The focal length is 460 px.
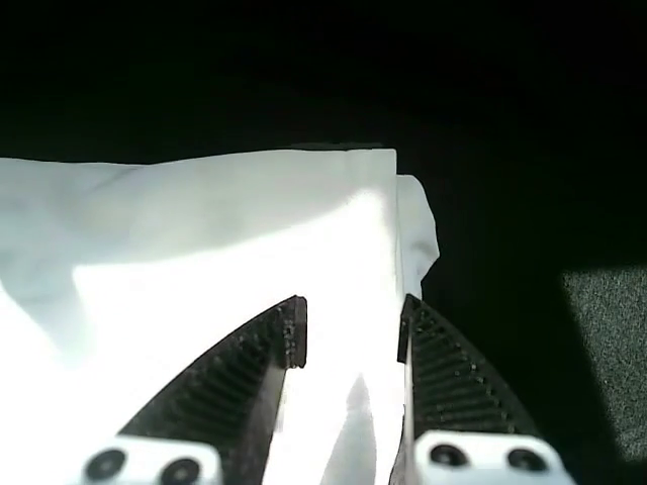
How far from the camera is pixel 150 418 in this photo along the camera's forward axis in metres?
0.09

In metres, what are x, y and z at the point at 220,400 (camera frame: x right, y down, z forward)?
(-0.020, 0.033, 0.093)

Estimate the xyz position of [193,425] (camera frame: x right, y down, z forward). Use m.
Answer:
(-0.023, 0.035, 0.085)

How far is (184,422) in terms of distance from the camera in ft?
0.28

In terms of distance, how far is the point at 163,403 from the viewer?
90 millimetres

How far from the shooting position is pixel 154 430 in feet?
0.28

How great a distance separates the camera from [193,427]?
85mm

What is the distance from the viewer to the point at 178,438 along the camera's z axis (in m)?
0.08

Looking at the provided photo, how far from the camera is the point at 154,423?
0.278ft

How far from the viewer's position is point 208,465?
7.6cm

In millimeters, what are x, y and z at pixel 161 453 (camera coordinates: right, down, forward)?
(-26, 36, 76)

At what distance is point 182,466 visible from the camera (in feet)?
0.25
